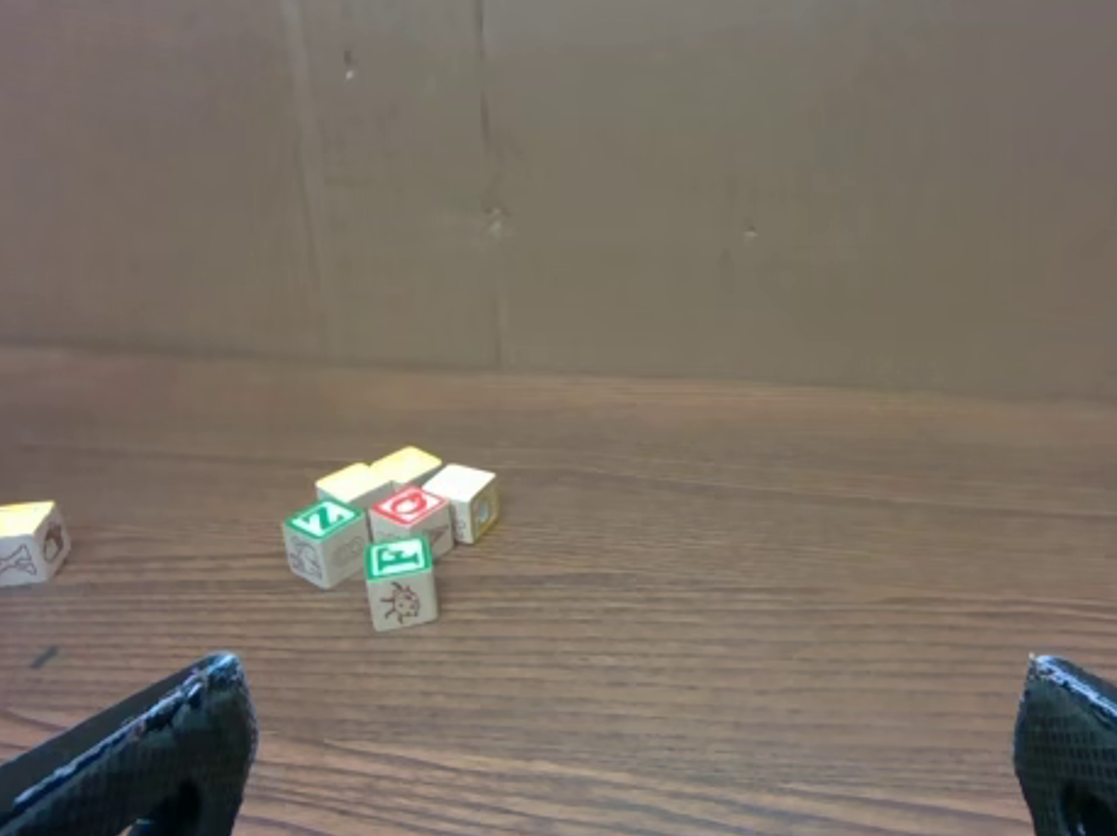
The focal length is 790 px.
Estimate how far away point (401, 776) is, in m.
0.300
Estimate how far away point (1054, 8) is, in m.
0.498
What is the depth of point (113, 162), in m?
0.610
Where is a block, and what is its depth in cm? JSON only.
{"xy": [15, 542], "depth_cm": 38.9}
